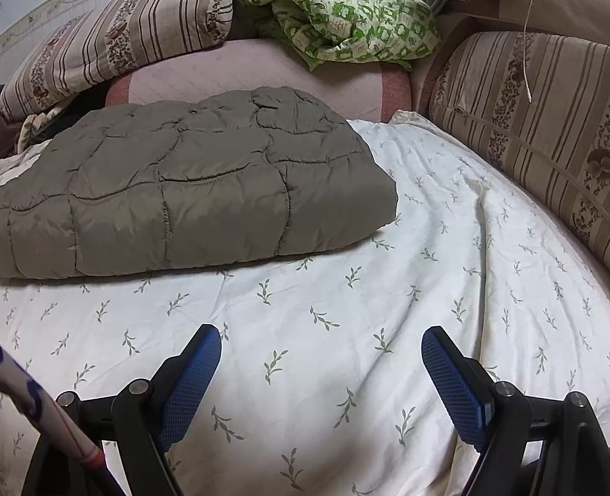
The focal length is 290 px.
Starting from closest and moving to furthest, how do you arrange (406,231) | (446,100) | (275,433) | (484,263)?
(275,433), (484,263), (406,231), (446,100)

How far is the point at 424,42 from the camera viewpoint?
52.7 centimetres

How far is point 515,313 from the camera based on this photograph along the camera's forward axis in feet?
0.644

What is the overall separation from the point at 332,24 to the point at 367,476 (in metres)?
0.665

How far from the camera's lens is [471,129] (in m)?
0.522

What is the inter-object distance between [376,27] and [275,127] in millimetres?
425

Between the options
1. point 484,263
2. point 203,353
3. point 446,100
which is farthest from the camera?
point 446,100

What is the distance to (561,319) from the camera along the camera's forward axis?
0.622ft

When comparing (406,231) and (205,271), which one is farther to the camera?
(406,231)

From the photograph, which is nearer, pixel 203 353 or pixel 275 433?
pixel 203 353

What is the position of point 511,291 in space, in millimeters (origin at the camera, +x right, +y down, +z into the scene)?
(194, 41, 217)

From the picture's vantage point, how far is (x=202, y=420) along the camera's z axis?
14.9 centimetres

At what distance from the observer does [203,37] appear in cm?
51.3

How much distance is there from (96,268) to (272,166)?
0.612ft

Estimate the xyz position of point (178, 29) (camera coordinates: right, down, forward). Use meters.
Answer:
(-0.299, -0.498, 0.470)

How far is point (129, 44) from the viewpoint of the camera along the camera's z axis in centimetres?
45.2

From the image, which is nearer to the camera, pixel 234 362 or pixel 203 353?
pixel 203 353

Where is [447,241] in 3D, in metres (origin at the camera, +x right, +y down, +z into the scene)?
(0.151, -0.007, 0.278)

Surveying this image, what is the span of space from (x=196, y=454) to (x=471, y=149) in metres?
0.697

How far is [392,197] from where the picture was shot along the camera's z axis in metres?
0.250

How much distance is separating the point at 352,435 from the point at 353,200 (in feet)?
0.585

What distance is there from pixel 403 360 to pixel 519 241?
0.242 meters

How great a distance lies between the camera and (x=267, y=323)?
0.212m
